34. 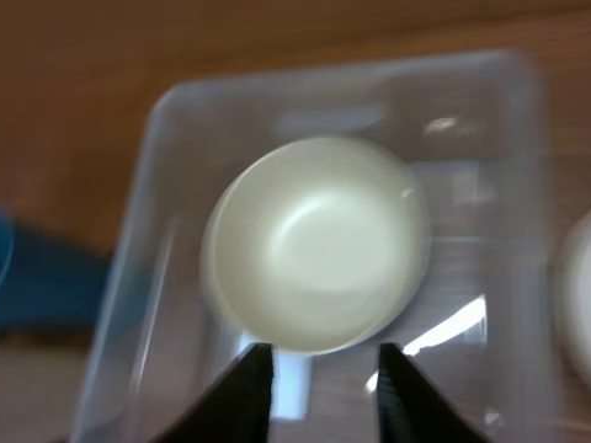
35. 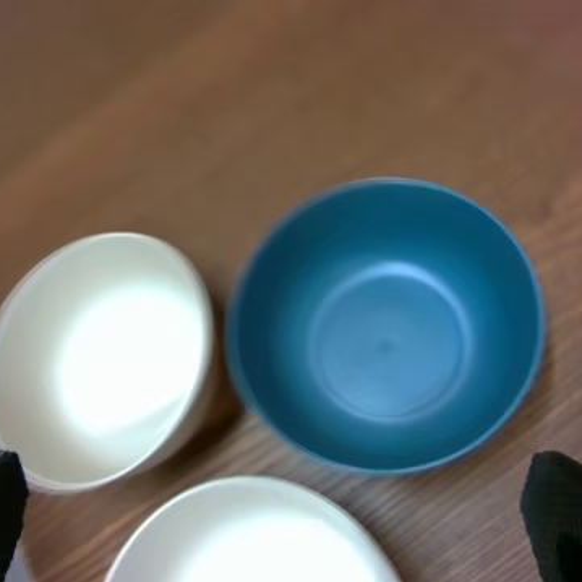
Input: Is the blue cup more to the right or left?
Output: Right.
